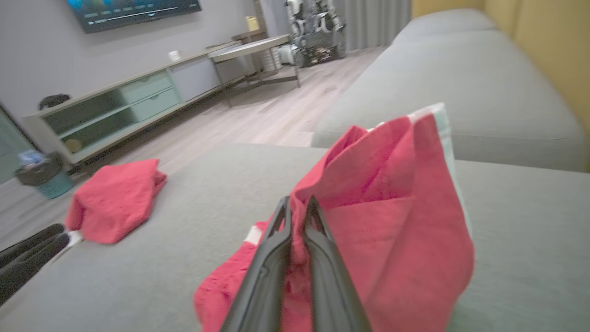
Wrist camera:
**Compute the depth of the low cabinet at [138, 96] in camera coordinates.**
about 184.6 cm

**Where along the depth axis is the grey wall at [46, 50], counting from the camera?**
about 152.8 cm

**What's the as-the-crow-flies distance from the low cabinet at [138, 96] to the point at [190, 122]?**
about 46.8 cm

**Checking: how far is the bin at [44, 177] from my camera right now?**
about 142.8 cm

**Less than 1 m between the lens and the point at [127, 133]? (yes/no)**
no

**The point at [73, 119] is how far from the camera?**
about 159.1 cm

